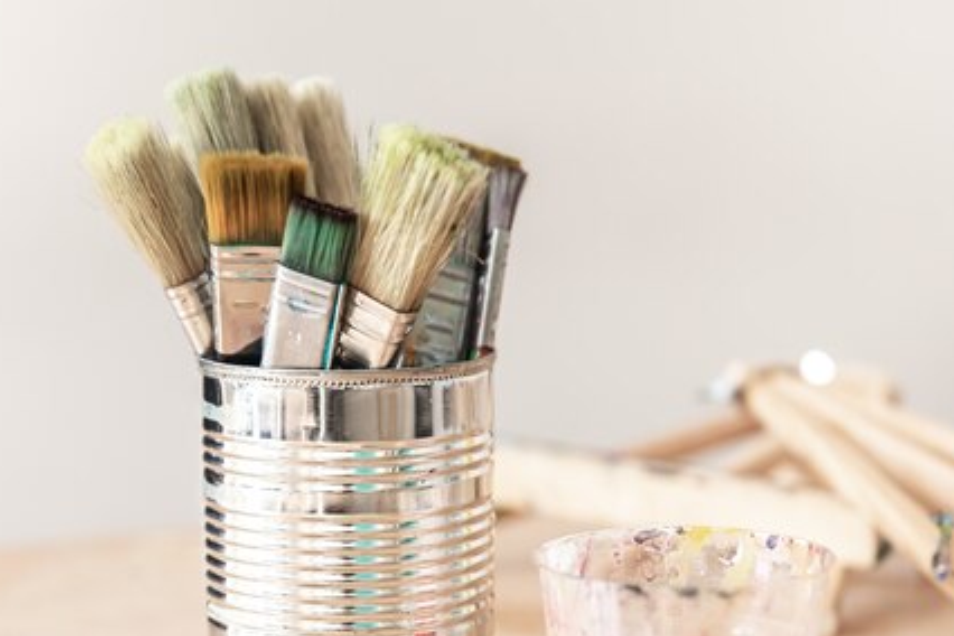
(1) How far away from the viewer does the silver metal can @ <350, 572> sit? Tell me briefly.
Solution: Estimated at 32.8 in.
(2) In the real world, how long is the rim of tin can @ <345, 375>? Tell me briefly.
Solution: Best guess, 3.0 in.
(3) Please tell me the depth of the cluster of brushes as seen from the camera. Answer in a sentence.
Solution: It's 31.7 in away.
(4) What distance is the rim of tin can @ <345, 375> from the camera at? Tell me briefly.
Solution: Estimated at 32.5 in.
